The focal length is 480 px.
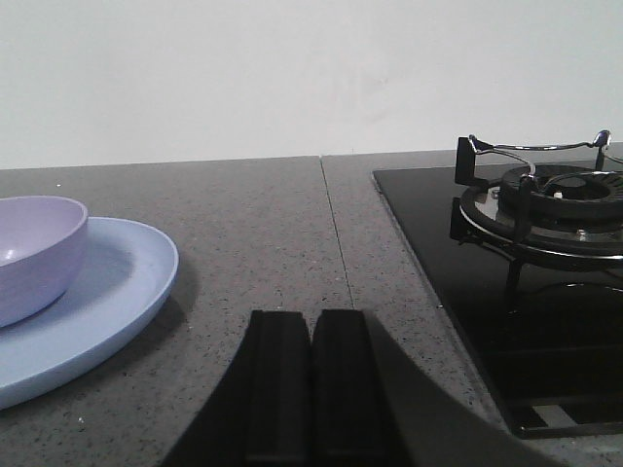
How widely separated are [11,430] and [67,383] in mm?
36

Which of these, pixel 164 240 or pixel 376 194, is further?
pixel 376 194

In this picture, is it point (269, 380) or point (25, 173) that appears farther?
point (25, 173)

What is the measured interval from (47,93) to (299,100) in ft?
1.106

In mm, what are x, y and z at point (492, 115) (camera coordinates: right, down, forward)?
(258, -148, 686)

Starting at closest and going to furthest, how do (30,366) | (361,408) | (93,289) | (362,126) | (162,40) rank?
(361,408), (30,366), (93,289), (162,40), (362,126)

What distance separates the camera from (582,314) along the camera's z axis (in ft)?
1.010

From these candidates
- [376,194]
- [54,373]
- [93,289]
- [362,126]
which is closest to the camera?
[54,373]

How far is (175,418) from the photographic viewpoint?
0.243 meters

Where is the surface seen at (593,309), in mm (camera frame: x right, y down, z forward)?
(183, 59, 313)

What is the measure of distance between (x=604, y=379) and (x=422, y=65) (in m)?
0.497

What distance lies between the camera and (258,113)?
2.203 ft

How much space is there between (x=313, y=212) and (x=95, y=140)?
36.8 centimetres

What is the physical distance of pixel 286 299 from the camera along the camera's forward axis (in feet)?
1.135

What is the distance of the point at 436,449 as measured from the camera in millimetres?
64

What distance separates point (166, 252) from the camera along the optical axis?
0.364 meters

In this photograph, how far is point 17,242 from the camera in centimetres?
36.9

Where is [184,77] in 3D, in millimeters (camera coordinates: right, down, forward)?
(-169, -191, 648)

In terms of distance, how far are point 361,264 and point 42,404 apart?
236 mm

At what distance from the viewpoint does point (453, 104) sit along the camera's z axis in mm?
679

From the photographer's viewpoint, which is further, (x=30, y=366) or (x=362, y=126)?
(x=362, y=126)

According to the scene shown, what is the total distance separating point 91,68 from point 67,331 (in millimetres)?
453

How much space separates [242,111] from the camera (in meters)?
0.670
